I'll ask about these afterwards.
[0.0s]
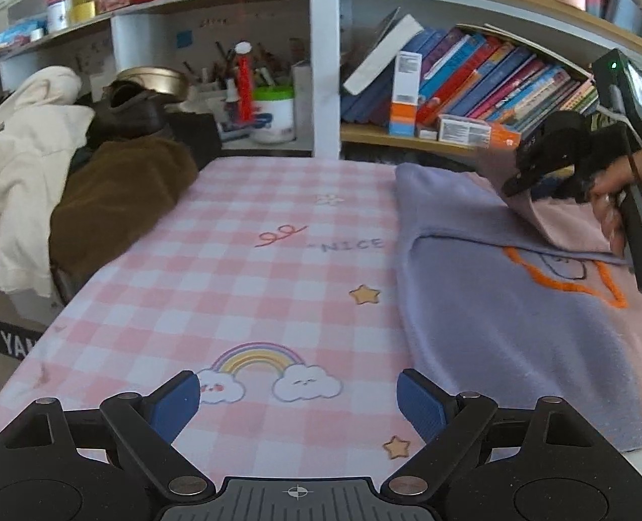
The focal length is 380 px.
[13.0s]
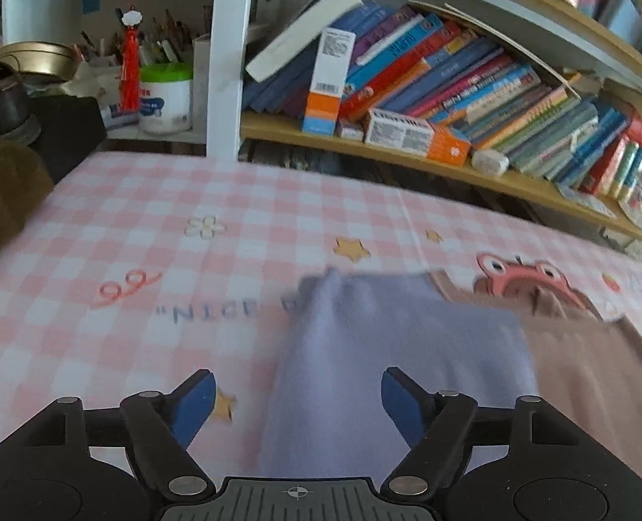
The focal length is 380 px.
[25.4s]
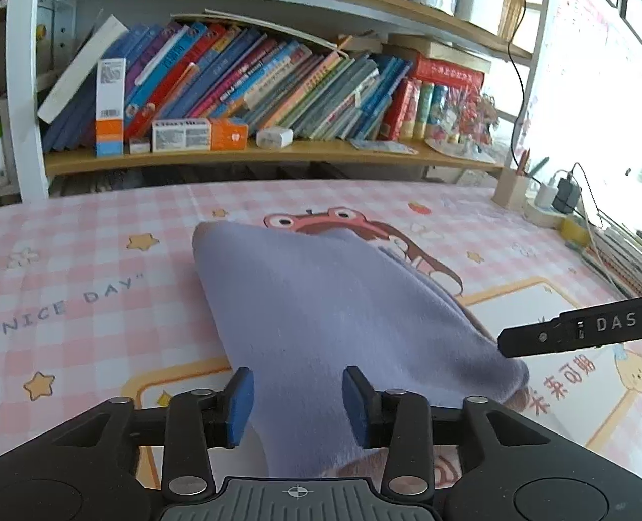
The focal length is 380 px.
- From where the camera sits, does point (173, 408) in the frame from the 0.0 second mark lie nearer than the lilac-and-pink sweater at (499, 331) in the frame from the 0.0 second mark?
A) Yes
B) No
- A
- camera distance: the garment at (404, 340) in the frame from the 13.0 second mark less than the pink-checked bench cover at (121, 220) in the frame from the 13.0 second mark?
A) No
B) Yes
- B
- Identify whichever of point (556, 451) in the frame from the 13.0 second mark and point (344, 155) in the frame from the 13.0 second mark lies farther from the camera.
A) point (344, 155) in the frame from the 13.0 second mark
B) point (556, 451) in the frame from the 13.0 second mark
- A
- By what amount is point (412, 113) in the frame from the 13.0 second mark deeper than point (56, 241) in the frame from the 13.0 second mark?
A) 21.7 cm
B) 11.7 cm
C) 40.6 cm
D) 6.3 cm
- A
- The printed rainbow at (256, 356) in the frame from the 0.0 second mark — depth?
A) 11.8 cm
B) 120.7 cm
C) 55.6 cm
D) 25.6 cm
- D
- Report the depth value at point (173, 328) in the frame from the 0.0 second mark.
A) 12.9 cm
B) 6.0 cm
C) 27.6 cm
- C
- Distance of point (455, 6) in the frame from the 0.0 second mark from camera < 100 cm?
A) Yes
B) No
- A
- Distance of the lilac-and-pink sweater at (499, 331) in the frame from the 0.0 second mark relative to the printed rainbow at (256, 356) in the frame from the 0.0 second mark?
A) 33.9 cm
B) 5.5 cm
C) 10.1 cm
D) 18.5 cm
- D
